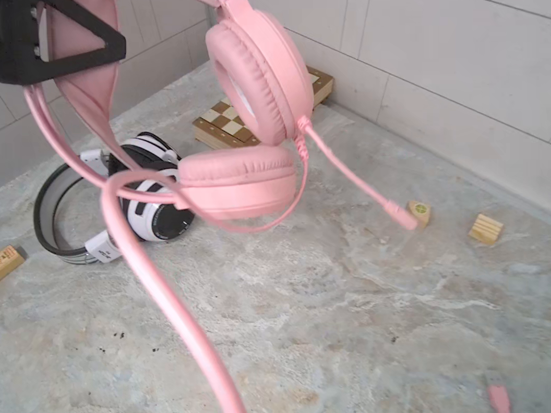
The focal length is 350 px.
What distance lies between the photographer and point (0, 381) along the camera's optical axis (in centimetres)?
36.9

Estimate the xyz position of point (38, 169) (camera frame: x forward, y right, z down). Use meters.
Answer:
(0.579, -0.400, -0.056)

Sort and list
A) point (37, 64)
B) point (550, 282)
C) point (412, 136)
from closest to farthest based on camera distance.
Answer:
point (37, 64), point (550, 282), point (412, 136)

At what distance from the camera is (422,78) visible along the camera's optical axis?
565 mm

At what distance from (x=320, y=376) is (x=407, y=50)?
1.489 ft

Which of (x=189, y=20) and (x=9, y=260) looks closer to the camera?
(x=9, y=260)

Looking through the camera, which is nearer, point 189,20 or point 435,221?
point 435,221

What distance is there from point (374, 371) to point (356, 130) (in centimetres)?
37.9

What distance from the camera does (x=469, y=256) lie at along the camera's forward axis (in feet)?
1.533

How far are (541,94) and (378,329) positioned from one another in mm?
341

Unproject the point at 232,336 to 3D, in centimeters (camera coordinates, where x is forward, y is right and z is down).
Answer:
(40.1, -5.2, 14.6)

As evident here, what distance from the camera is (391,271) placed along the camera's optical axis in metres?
0.453

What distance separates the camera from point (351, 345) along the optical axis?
0.394 metres

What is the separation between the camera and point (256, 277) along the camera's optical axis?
45.0cm

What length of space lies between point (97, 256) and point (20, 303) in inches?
4.54

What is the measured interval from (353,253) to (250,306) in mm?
153

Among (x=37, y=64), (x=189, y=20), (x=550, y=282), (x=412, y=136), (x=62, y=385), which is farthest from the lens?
(x=189, y=20)

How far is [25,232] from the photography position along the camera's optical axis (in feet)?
1.639

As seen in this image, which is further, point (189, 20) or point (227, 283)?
point (189, 20)

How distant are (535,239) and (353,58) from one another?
374 mm

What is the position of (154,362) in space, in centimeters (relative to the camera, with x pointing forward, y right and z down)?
(38.3, -14.0, 16.9)

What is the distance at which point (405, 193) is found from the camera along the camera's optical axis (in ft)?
1.757

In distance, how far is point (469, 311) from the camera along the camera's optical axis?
16.57 inches
